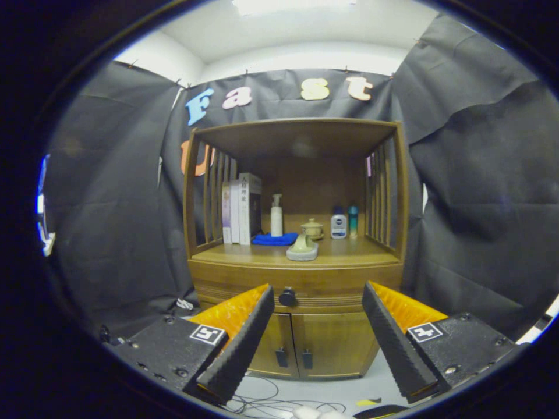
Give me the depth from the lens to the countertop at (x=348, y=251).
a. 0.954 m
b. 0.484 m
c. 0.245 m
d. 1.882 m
b
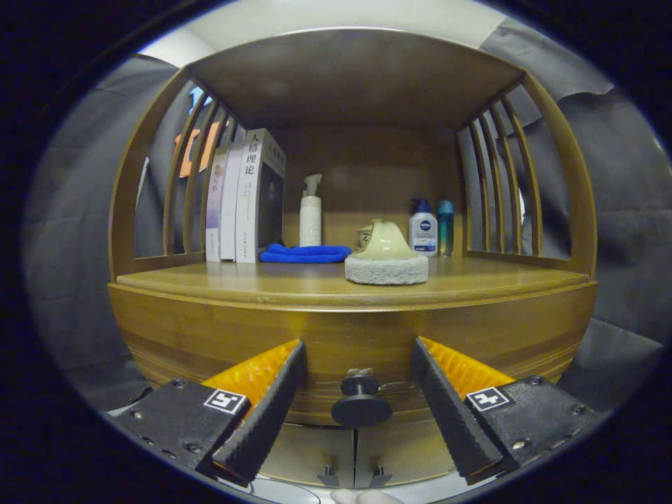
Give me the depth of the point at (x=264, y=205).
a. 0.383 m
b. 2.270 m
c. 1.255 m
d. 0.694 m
a
